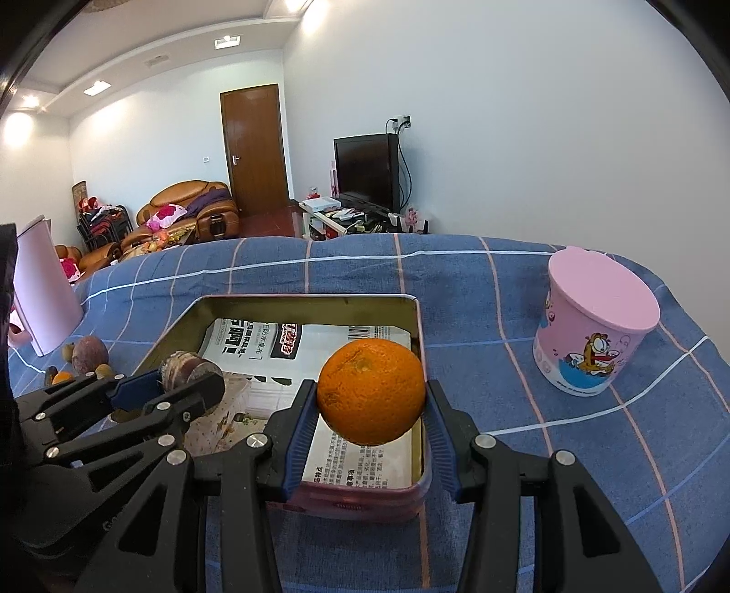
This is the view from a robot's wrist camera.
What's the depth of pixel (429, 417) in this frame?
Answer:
That's 9.8 centimetres.
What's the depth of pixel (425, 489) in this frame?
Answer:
That's 9.9 centimetres.
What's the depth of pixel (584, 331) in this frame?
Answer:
That's 14.5 centimetres.
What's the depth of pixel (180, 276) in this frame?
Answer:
That's 28.6 centimetres.
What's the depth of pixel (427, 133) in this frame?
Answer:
That's 118.7 centimetres.
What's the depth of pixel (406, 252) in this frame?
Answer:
That's 26.7 centimetres.
